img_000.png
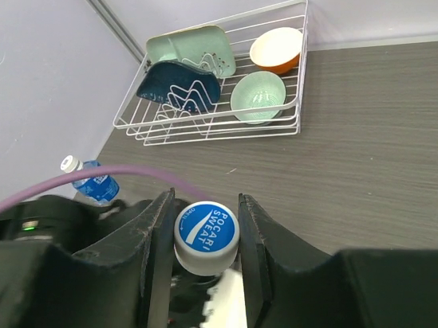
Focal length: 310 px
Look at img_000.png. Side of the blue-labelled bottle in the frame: left.
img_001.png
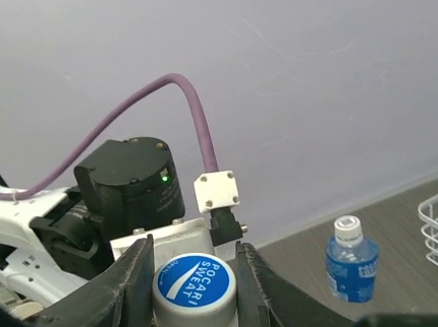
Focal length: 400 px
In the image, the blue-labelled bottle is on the right.
